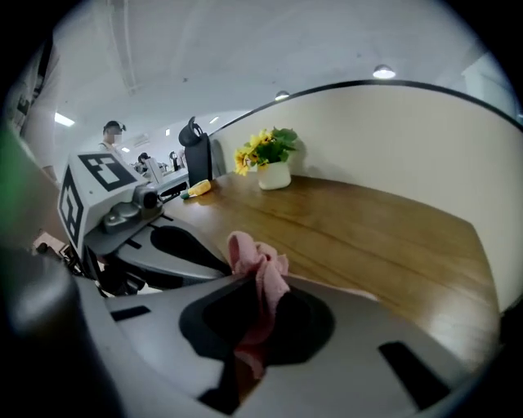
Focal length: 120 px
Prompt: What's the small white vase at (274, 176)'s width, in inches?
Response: About 3.9 in

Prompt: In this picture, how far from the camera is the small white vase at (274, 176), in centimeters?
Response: About 34.8 cm

